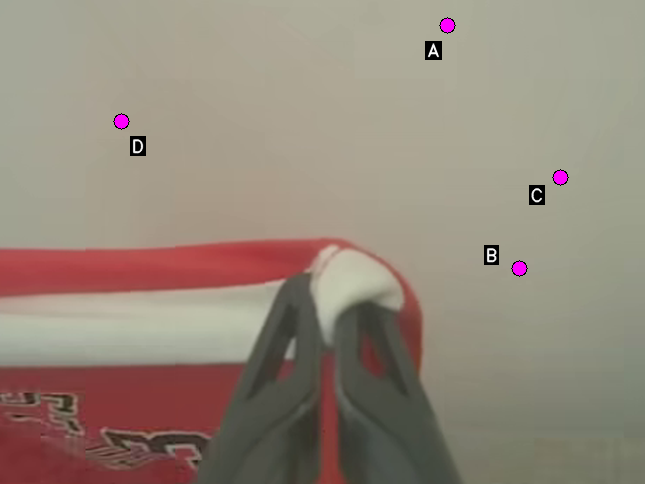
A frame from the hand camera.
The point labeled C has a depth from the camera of 34.3 cm.
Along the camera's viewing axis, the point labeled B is 36.9 cm out.
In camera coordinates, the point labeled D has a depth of 41.6 cm.
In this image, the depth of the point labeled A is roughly 33.2 cm.
